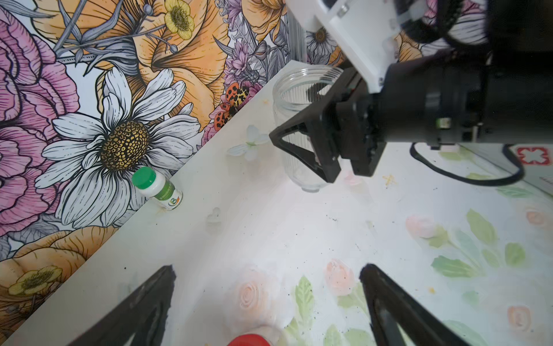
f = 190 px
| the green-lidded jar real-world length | 4.1 inches |
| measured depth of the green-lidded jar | 14.4 inches |
